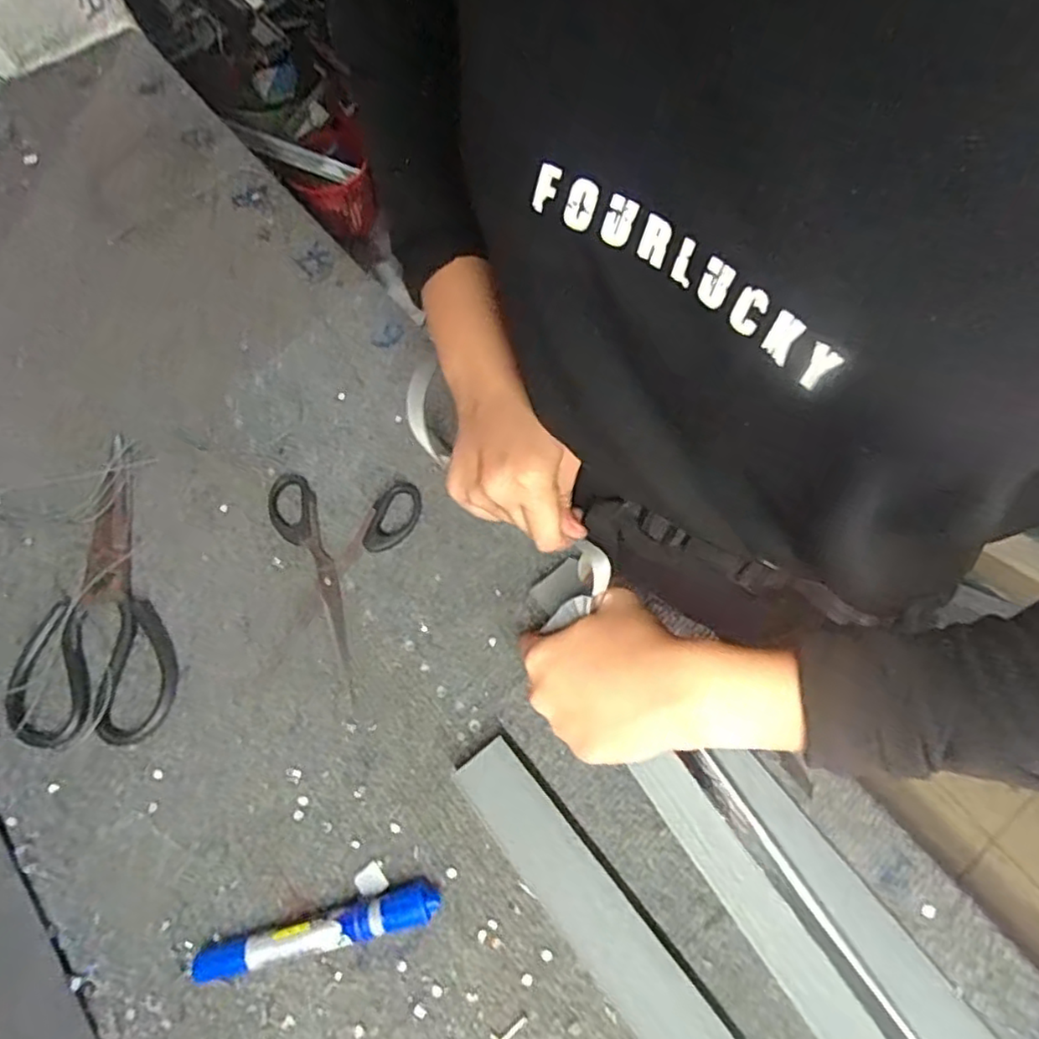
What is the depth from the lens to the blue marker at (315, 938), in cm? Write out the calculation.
Opposite edges: (189, 972), (441, 895)
True size across the line of sight ≈ 14.8 cm
Size in the image = √((441 − 189)² + (972 − 895)²) = 264 px
Focal length ≈ 660 px
Depth = focal length × true size ÷ size in the image = 660 × 14.8 ÷ 264 = 37.0 cm
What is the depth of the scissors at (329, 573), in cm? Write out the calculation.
Opposite edges: (284, 474), (353, 701)
True size across the line of sight ≈ 16.3 cm
Size in the image = √((353 − 284)² + (701 − 474)²) = 237 px
Depth = focal length × true size ÷ size in the image = 660 × 16.3 ÷ 237 = 45.4 cm
